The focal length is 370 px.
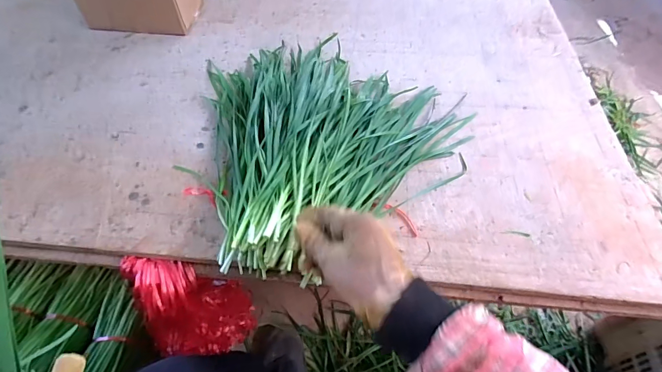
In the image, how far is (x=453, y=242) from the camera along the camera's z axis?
44.8 centimetres

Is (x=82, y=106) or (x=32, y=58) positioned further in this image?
(x=32, y=58)

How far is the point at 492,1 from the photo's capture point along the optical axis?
2.649 feet

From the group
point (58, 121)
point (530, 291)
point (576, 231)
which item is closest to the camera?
point (530, 291)

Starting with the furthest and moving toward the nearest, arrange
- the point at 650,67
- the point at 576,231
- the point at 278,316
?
the point at 650,67
the point at 278,316
the point at 576,231

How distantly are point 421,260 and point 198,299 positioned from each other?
0.280m

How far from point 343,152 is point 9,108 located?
589 mm

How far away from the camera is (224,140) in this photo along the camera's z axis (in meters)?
0.551

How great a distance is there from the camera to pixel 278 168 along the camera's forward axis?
44.4cm

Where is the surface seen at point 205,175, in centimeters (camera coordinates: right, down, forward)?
(-17.9, -1.5, 52.2)

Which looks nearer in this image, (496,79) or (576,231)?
(576,231)

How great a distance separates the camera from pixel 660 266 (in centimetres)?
42.4

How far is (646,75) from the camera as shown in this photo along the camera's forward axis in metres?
1.251

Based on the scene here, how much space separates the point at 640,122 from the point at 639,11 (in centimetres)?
65.7

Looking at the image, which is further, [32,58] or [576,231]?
[32,58]

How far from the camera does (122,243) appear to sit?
0.457 m

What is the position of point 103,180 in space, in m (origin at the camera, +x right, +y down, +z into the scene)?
(-0.324, -0.008, 0.523)

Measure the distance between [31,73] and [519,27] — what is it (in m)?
0.938

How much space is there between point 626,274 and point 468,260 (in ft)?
0.580

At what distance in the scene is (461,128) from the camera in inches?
22.35

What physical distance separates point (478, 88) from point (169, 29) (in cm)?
61.3

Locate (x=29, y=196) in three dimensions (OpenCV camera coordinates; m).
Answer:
(-0.415, 0.014, 0.507)

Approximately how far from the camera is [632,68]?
4.206 ft
